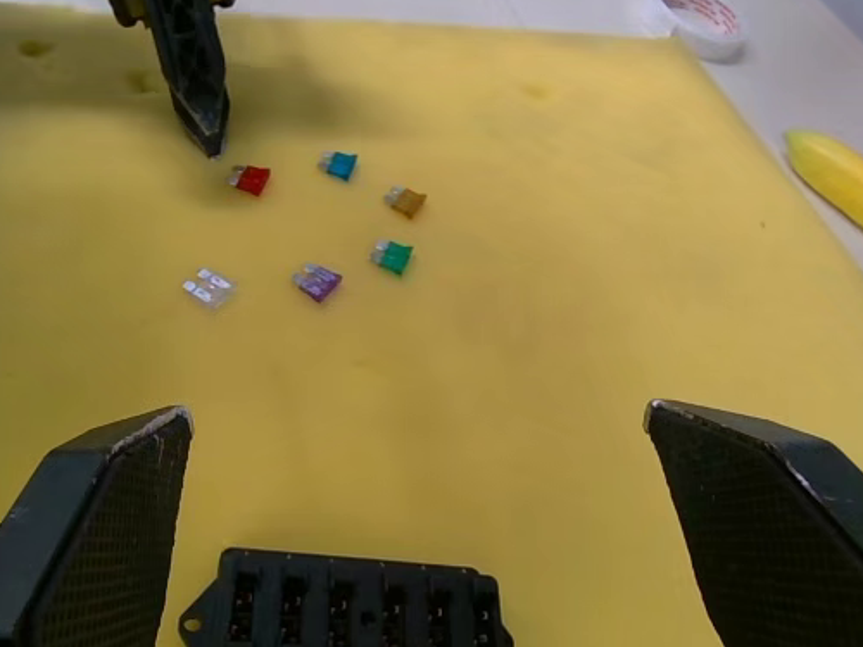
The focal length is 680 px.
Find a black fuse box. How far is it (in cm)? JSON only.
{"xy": [294, 637], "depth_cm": 20.2}
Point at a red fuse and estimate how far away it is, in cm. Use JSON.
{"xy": [251, 180], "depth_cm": 32.9}
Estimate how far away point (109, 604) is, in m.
0.070
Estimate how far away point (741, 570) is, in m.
0.080
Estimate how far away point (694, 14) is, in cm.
57.0
